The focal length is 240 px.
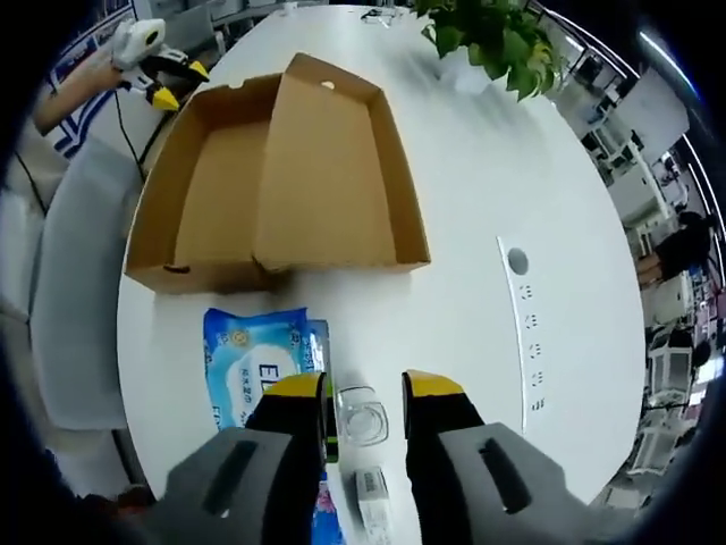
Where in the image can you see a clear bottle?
(362,416)

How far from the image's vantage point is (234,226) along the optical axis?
262 mm

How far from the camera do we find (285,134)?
0.711ft

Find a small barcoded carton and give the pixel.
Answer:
[371,491]

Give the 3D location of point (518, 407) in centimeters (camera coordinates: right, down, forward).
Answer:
(20.7, 18.5, 22.8)

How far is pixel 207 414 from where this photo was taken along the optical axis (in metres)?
0.192

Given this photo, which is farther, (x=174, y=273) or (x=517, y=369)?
(x=517, y=369)

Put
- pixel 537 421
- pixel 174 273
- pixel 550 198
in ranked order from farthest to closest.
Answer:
pixel 550 198 > pixel 537 421 > pixel 174 273

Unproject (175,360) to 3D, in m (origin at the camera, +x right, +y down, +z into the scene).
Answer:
(-0.228, 0.111, 0.206)

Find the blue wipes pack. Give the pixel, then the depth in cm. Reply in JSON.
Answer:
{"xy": [261, 366], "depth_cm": 18.6}

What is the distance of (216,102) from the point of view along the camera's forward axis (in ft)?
0.834

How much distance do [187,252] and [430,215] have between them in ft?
1.051

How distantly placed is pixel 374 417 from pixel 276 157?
22.8cm

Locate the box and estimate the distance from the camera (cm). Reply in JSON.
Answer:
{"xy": [221, 187], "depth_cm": 27.7}

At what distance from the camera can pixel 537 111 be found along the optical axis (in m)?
0.477

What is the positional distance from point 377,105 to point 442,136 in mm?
126

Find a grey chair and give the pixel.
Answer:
[68,284]

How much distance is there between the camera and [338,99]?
294 mm

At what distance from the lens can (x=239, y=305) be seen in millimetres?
237

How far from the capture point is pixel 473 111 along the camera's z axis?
1.305 feet

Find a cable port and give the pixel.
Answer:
(517, 262)

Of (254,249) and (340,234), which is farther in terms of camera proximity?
(340,234)

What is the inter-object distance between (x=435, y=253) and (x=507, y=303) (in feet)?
0.398
